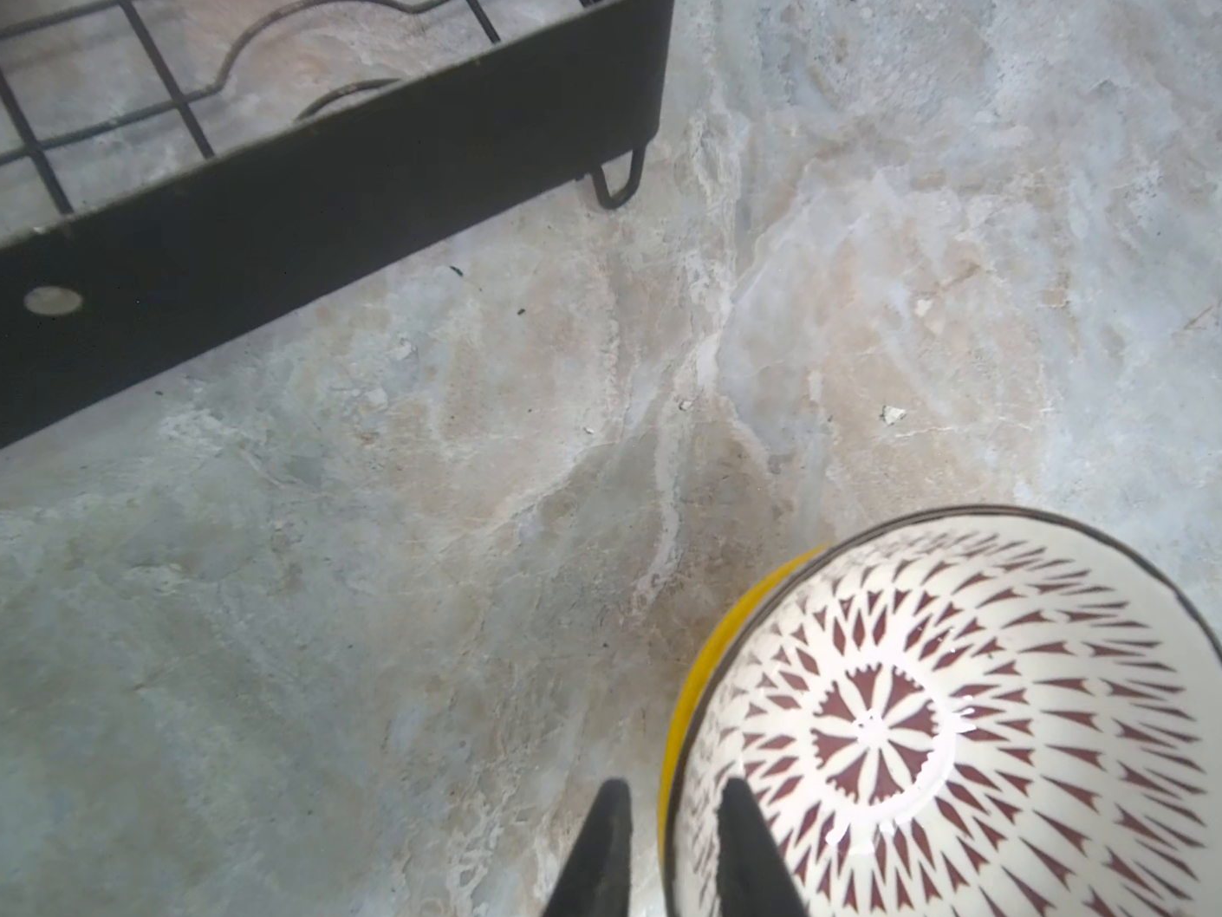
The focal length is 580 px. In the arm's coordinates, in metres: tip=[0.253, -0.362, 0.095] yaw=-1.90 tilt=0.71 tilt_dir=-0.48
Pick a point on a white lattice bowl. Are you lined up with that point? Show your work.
White lattice bowl: pixel (974, 710)
Going straight down, the gripper lands at: (664, 799)
Error right in the picture ≈ 0.088 m
Error up in the picture ≈ 0.007 m
Picture right, in the arm's axes = (cos(yaw), sin(yaw)) = (cos(-1.90), sin(-1.90)) = (-0.323, -0.946)
Picture up, in the arm's axes = (-sin(yaw), cos(yaw)) = (0.946, -0.323)
Move = error right * picture right + error up * picture up = 0.088 * (-0.323, -0.946) + 0.007 * (0.946, -0.323) = (-0.022, -0.086) m
Target = tip + move = (0.253, -0.362) + (-0.022, -0.086) = (0.231, -0.448) m
Length of the move = sqrt((-0.022)^2 + (-0.086)^2) = 0.089 m
Lined up (within 0.02 m)? 0.089 >= 0.02, so no
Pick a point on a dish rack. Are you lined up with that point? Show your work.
Dish rack: pixel (3, 334)
Going straight down, the gripper lands at: (664, 799)
Error right in the picture ≈ -0.132 m
Error up in the picture ≈ 0.083 m
Picture right, in the arm's axes = (cos(yaw), sin(yaw)) = (cos(-1.90), sin(-1.90)) = (-0.323, -0.946)
Picture up, in the arm's axes = (-sin(yaw), cos(yaw)) = (0.946, -0.323)
Move = error right * picture right + error up * picture up = -0.132 * (-0.323, -0.946) + 0.083 * (0.946, -0.323) = (0.121, 0.098) m
Target = tip + move = (0.253, -0.362) + (0.121, 0.098) = (0.374, -0.264) m
Length of the move = sqrt(0.121^2 + 0.098^2) = 0.156 m
Lined up (within 0.02 m)? 0.156 >= 0.02, so no
